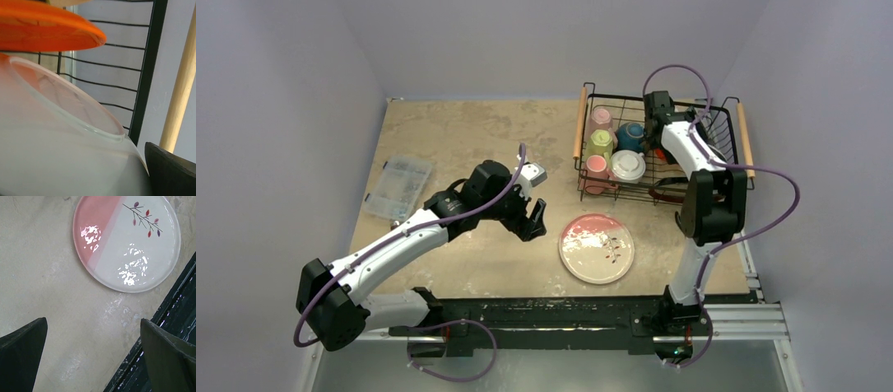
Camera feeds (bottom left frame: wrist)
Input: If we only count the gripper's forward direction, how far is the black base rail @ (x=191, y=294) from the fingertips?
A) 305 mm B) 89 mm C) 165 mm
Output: C) 165 mm
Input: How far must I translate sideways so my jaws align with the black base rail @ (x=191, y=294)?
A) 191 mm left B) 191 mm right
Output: B) 191 mm right
